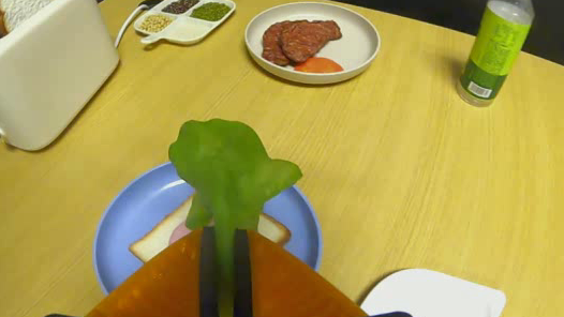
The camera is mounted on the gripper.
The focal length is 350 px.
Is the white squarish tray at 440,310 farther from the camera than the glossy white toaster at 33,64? No.
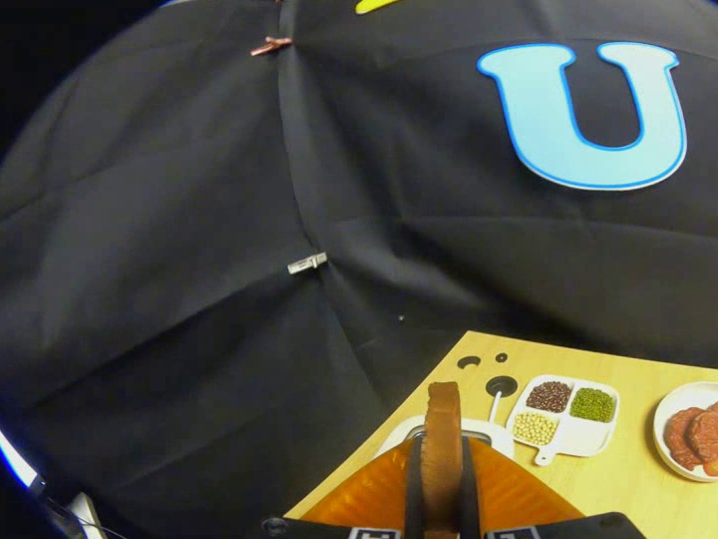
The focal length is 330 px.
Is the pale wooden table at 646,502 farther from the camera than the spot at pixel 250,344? No.
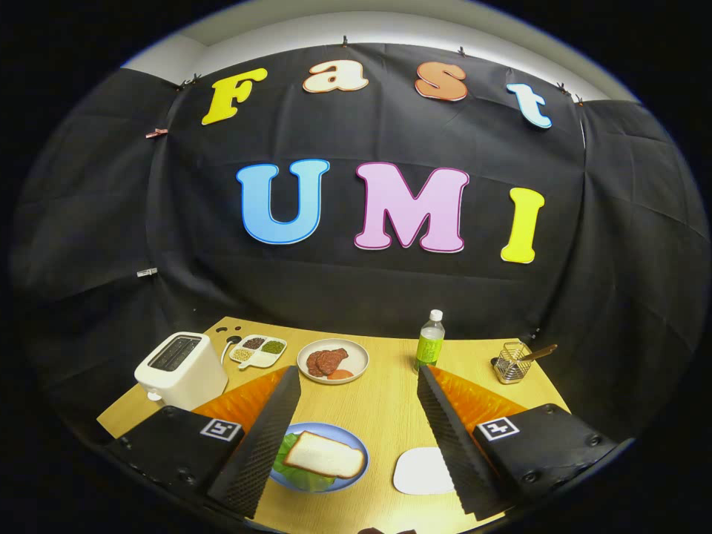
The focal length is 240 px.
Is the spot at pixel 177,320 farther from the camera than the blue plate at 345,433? Yes.
